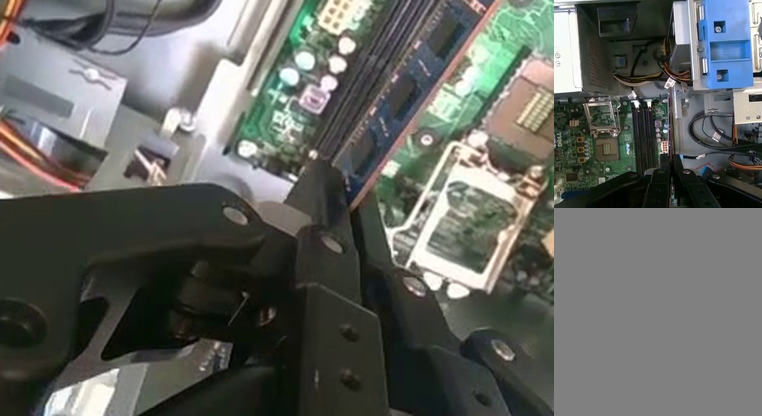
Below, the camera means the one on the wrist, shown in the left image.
In camera coordinates, pixel 228,128 has a depth of 0.314 metres.
In camera coordinates, the ram at 422,94 has a depth of 0.136 metres.
In camera coordinates, pixel 504,339 has a depth of 0.117 metres.
In camera coordinates, pixel 129,90 has a depth of 0.313 metres.
In camera coordinates, pixel 300,108 has a depth of 0.298 metres.
